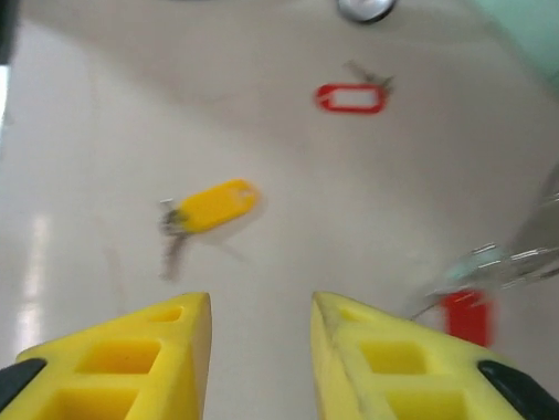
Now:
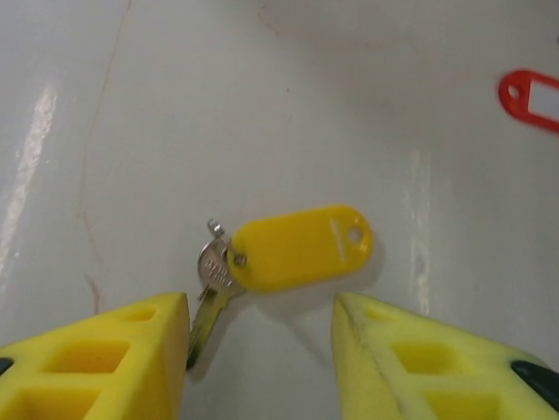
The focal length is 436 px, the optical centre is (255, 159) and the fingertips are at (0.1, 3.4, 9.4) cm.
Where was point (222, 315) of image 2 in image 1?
[181, 248]
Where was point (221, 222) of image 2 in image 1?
[171, 202]
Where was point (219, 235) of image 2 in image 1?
[171, 207]
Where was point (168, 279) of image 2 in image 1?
[148, 237]
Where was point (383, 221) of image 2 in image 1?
[261, 183]
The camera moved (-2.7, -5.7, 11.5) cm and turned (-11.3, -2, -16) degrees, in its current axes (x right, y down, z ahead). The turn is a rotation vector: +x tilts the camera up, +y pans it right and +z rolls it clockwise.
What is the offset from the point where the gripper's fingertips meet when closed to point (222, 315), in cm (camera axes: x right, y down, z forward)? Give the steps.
In image 1: (181, 248)
Lens distortion: small
Corrected for the turn = (181, 248) rotated by (11.3, 2, 16) degrees = (188, 141)
Disparity in y = 141 − 315 = -174 px
Pixels from centre = 141 − 159 = -18 px
Depth = (focal length × move down − pixels from centre × move ahead) / disparity = (436 × (-5.7) − (-18) × 11.5) / (-174) = (-2485.2 − (-207)) / (-174) = -2278.2 / (-174) = 13.1 cm
Right of the camera = (x − centre x) × depth / focal length = (222 − 255) × 13.1 / 436 = -1.0 cm
Down from the camera = (y − centre y) × depth / focal length = (315 − 159) × 13.1 / 436 = 4.7 cm
From the fingertips = (right, down, depth) − fingertips = (-1.0, 4.7, 13.1) − (0.1, 3.4, 9.4) = (-1.1, 1.3, 3.7) cm
Between the fingers? no
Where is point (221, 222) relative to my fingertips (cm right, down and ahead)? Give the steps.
In image 1: (171, 202)
Lens distortion: small
Corrected for the turn = (171, 202) rotated by (11.3, 2, 16) degrees = (190, 94)
Disparity in y = 94 − 222 = -128 px
Pixels from centre = 94 − 159 = -65 px
Depth = (focal length × move down − pixels from centre × move ahead) / disparity = (436 × (-5.7) − (-65) × 11.5) / (-128) = (-2485.2 − (-747.5)) / (-128) = -1737.7 / (-128) = 13.6 cm
Right of the camera = (x − centre x) × depth / focal length = (221 − 255) × 13.6 / 436 = -1.1 cm
Down from the camera = (y − centre y) × depth / focal length = (222 − 159) × 13.6 / 436 = 2.0 cm
From the fingertips = (right, down, depth) − fingertips = (-1.1, 2.0, 13.6) − (0.1, 3.4, 9.4) = (-1.2, -1.4, 4.2) cm
Between the fingers? no
